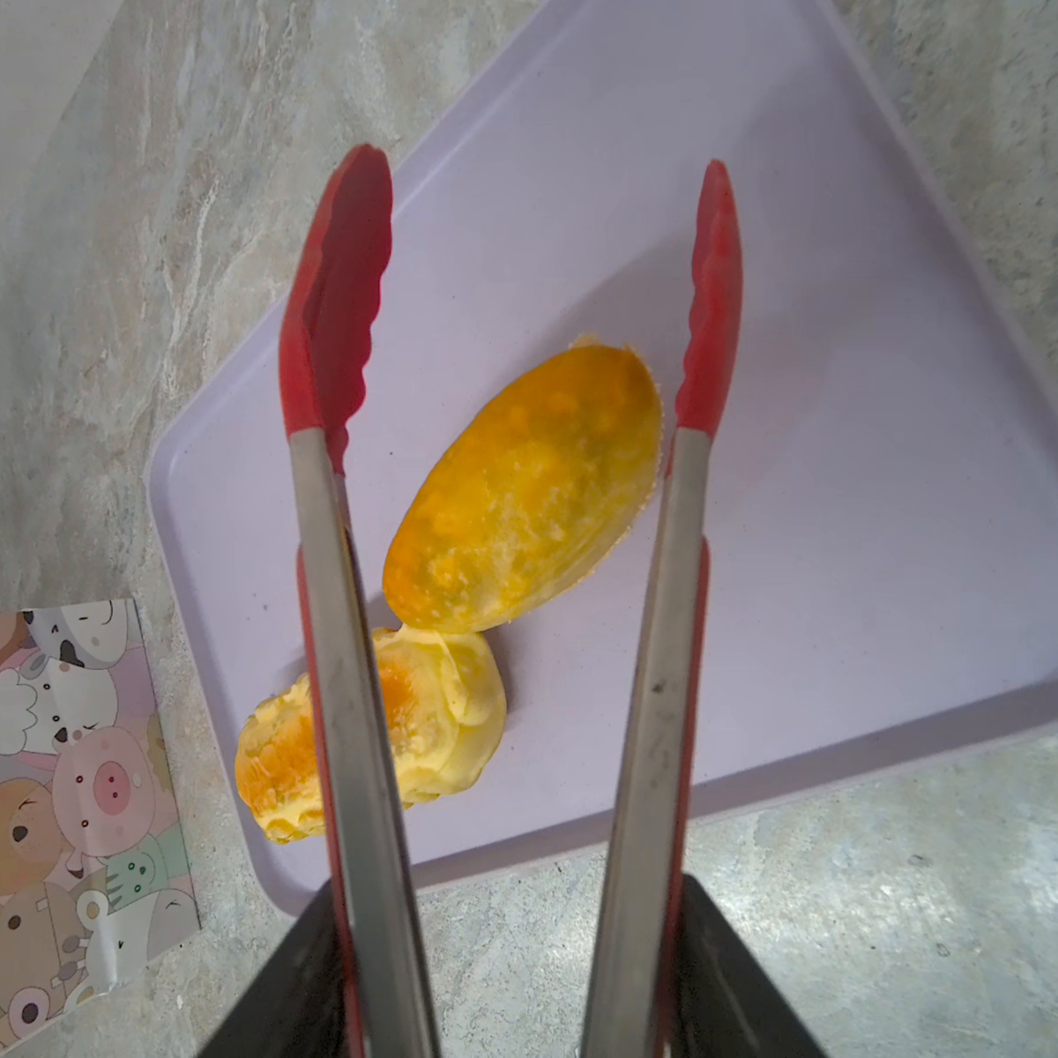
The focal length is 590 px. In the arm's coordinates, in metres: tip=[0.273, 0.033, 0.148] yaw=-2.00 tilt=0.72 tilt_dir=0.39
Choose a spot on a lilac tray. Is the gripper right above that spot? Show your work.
Lilac tray: pixel (935, 604)
Going straight down, the gripper lands at: (499, 912)
Gap right in the image ≈ 0.065 m
Gap up in the image ≈ 0.041 m
Image right, in the arm's axes = (cos(yaw), sin(yaw)) = (cos(-2.00), sin(-2.00)) = (-0.416, -0.909)
Image up, in the arm's axes = (-sin(yaw), cos(yaw)) = (0.909, -0.416)
Move = gap right * image right + gap up * image up = 0.065 * (-0.416, -0.909) + 0.041 * (0.909, -0.416) = (0.010, -0.076) m
New position = tip + move = (0.273, 0.033) + (0.010, -0.076) = (0.283, -0.043) m
Length of the move = sqrt(0.010^2 + (-0.076)^2) = 0.077 m
Lined up (within 0.02 m)? 0.077 >= 0.02, so no
